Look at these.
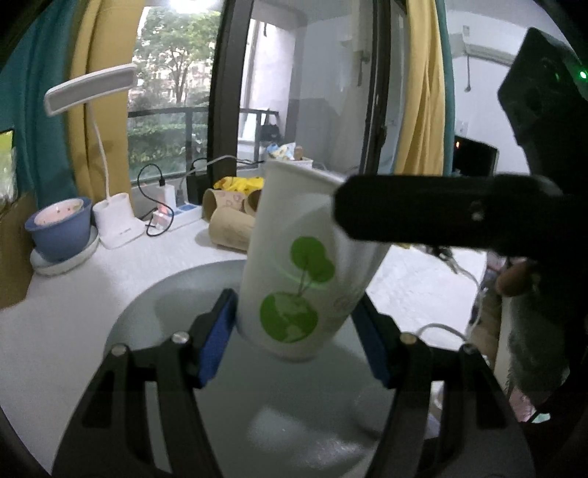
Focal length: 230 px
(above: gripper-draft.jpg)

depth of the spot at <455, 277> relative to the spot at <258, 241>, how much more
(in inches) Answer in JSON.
{"estimate_in": 9.7}
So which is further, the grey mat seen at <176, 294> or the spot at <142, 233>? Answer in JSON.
{"estimate": "spot at <142, 233>"}
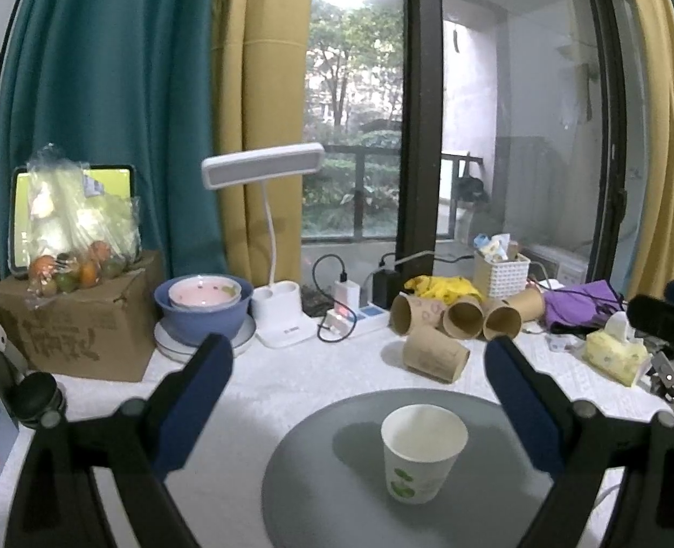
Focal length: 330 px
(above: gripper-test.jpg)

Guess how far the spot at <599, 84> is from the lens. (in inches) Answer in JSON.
{"estimate_in": 30.7}
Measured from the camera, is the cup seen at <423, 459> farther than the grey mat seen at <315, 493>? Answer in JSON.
{"estimate": false}
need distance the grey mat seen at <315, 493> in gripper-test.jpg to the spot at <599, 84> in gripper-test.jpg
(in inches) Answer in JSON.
{"estimate_in": 56.7}
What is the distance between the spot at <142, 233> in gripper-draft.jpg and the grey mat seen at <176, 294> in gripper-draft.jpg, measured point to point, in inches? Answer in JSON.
{"estimate_in": 8.7}
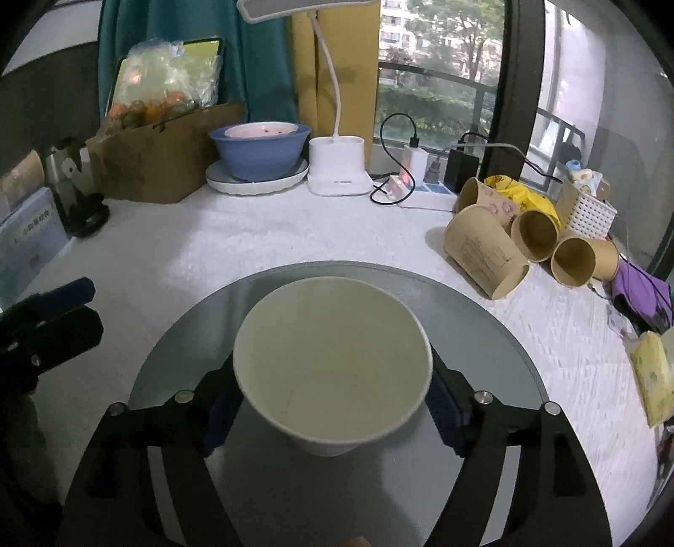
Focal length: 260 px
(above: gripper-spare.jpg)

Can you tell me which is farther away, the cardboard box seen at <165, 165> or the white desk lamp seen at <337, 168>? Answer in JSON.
{"estimate": "white desk lamp"}
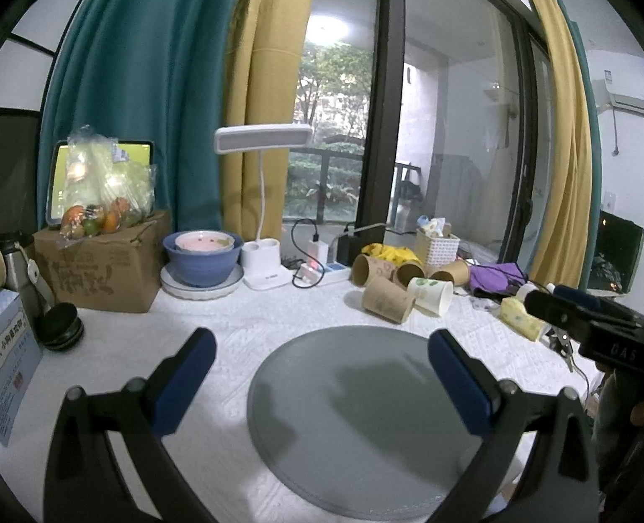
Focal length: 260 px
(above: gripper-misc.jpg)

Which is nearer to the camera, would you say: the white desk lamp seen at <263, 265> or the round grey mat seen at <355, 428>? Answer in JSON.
{"estimate": "round grey mat"}
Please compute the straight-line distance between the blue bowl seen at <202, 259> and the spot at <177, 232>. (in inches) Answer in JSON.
{"estimate_in": 5.4}
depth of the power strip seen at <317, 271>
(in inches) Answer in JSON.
{"estimate_in": 22.4}
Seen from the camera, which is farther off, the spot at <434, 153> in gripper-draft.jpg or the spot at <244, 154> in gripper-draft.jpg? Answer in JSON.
{"estimate": "spot at <434, 153> in gripper-draft.jpg"}
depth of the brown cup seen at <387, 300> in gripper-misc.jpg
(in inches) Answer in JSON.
{"estimate_in": 17.2}
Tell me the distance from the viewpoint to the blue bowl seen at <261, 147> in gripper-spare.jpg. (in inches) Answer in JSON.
{"estimate_in": 12.8}
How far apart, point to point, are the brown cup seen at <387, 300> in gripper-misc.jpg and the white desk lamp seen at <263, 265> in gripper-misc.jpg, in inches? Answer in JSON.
{"estimate_in": 10.6}
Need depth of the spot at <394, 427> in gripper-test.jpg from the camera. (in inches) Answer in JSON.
{"estimate_in": 10.1}
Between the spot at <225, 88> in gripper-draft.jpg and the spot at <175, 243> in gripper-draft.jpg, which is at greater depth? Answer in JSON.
{"estimate": "spot at <225, 88> in gripper-draft.jpg"}
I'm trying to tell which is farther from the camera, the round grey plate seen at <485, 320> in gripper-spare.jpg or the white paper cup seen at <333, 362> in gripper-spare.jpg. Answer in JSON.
{"estimate": "round grey plate"}
